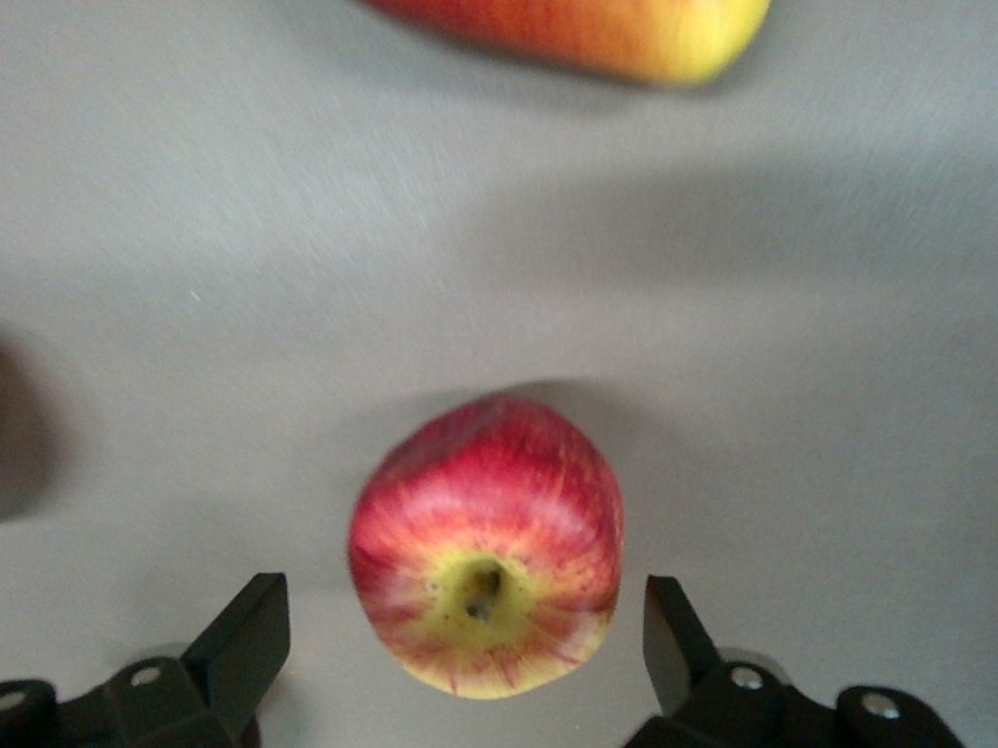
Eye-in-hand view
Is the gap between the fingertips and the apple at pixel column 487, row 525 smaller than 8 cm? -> Yes
